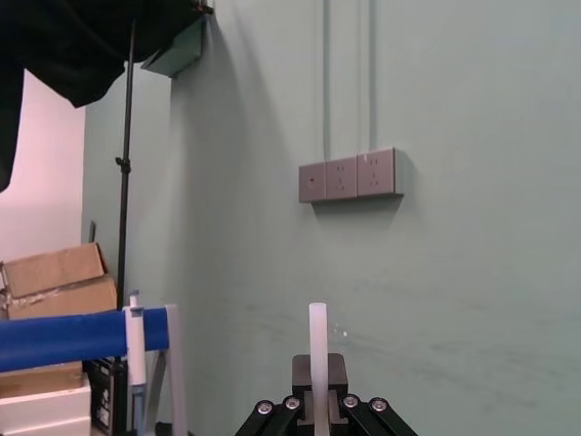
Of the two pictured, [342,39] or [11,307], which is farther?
[11,307]

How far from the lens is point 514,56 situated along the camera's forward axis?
632 millimetres

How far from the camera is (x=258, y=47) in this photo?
1.145m

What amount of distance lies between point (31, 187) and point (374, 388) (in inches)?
89.28

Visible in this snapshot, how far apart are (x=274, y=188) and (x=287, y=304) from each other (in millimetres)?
302

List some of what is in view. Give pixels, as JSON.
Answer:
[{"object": "stirring rod", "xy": [319, 345]}]

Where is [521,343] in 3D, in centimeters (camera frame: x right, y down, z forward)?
(35.1, 19.0, 60.5)

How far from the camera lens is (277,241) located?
1.051 m

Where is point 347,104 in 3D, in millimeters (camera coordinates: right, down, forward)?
(126, -250, 888)

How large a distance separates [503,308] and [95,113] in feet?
7.776

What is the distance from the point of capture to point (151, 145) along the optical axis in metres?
1.695

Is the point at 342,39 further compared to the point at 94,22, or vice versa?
the point at 94,22

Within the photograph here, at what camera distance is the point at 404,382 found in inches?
29.55

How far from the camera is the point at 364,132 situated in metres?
0.850

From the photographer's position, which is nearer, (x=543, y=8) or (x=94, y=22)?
(x=543, y=8)

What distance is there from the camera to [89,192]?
2361 mm

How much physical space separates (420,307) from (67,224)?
228.6 cm

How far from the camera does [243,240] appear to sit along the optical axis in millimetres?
1164
